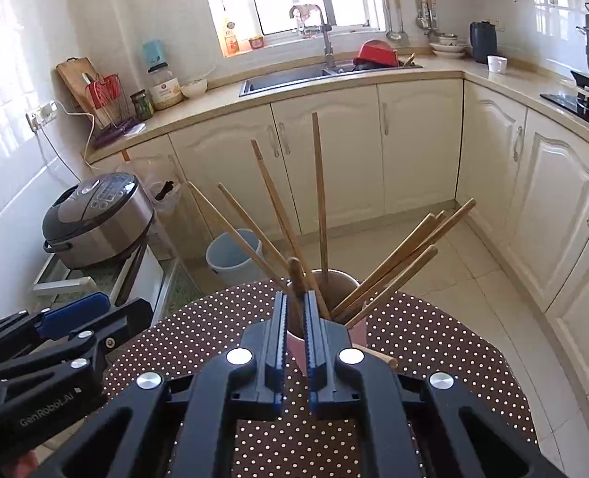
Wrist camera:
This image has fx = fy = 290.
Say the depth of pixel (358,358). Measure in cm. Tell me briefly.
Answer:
Approximately 7.5 cm.
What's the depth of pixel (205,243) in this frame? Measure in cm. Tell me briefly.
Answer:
140.4 cm.
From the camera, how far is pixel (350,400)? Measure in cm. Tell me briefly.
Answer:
Depth: 6.6 cm.
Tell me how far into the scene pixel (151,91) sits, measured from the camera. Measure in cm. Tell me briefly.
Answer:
It's roughly 122.6 cm from the lens.
